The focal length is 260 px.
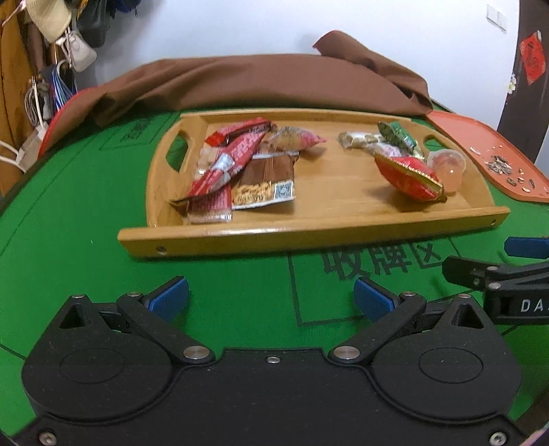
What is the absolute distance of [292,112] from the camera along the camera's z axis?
350 mm

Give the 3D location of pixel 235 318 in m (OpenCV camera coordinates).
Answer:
(-0.023, 0.062, 0.145)

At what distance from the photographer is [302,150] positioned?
28.3 cm

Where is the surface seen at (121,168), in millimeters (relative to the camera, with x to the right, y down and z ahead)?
(-190, -60, 277)

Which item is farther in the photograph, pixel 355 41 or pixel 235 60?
pixel 355 41

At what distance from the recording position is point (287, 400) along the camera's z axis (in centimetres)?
4.4

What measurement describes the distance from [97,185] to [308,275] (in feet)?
0.847

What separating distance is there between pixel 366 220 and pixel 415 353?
12.7 cm

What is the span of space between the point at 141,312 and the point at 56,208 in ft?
0.823

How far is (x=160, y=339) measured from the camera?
0.210 feet

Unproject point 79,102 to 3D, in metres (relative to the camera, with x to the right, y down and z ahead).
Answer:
(-0.340, -0.199, 0.321)

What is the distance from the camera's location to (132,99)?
0.376m

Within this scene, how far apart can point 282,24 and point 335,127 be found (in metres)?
0.690

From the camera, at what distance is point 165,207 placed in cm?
18.4

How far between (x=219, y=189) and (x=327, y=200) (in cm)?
9.3

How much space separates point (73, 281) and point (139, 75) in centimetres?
42.9

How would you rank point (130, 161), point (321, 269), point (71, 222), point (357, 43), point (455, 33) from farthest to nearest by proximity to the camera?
1. point (455, 33)
2. point (357, 43)
3. point (130, 161)
4. point (71, 222)
5. point (321, 269)

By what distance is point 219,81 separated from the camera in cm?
41.2

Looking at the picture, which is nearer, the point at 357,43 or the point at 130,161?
the point at 130,161

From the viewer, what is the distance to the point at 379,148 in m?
0.266

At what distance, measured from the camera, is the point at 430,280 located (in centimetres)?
16.6

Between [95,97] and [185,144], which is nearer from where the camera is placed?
[185,144]

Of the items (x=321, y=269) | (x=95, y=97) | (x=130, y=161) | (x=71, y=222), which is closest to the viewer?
(x=321, y=269)
